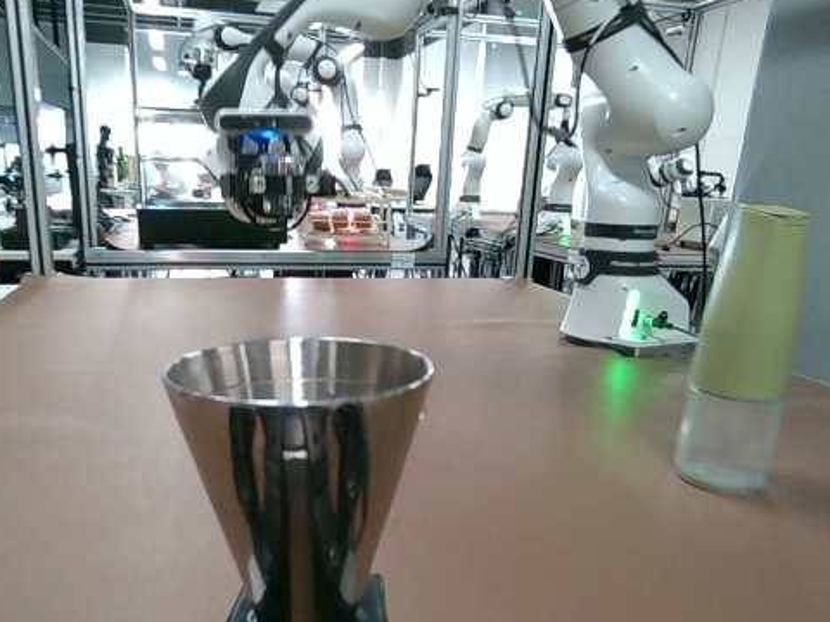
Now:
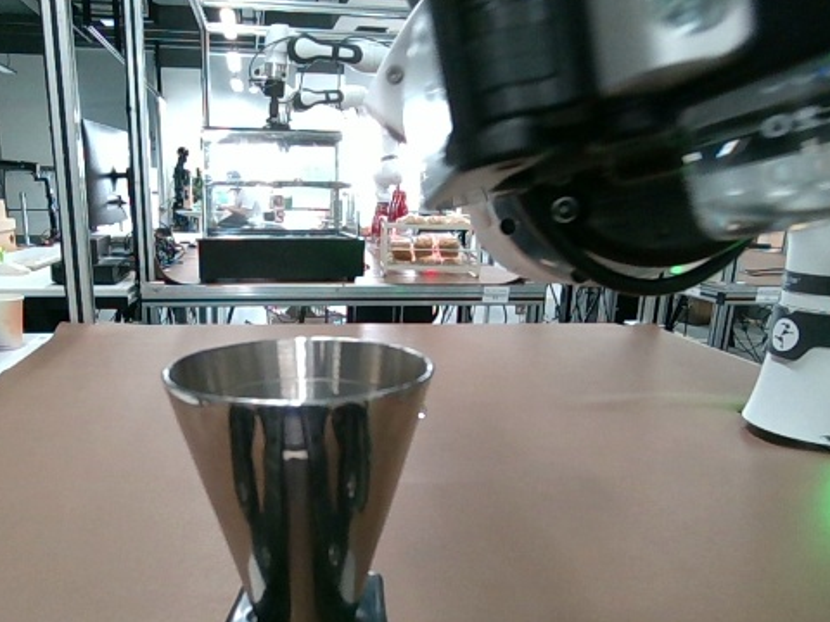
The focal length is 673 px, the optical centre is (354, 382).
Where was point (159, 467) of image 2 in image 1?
[136, 358]
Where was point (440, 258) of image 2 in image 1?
[355, 229]
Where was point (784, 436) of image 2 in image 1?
[583, 339]
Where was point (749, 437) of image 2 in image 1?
[564, 344]
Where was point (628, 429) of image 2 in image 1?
[478, 338]
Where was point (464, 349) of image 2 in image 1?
[367, 294]
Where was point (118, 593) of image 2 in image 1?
[125, 411]
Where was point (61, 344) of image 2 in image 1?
[27, 293]
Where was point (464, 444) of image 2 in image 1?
hidden
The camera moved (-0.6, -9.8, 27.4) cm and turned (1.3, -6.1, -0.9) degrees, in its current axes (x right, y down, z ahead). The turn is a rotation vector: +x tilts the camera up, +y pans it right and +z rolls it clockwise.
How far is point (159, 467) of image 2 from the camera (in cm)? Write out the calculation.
Same point in image 1: (136, 358)
Lens distortion: small
With the camera's turn undone = (136, 358) rotated by (-1.3, 6.1, 0.9) degrees = (213, 371)
Parallax in y = 371 − 467 = -96 px
Pixels from centre = 371 − 382 = -11 px
Depth = (focal length × move down − pixels from centre × move ahead) ÷ parallax = (673 × (-9.8) − (-11) × 27.4) ÷ (-96) = (-6595.4 − (-301.4)) ÷ (-96) = -6294 ÷ (-96) = 65.6 cm
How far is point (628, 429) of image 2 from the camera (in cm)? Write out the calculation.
Same point in image 1: (478, 338)
Lens distortion: small
With the camera's turn undone = (478, 338) rotated by (-1.3, 6.1, 0.9) degrees = (554, 355)
Parallax in x = 554 − 628 = -74 px
Pixels from centre = 554 − 354 = 200 px
Depth = (focal length × move right − pixels from centre × move ahead) ÷ parallax = (673 × (-0.6) − 200 × 27.4) ÷ (-74) = (-403.8 − 5480) ÷ (-74) = -5883.8 ÷ (-74) = 79.5 cm
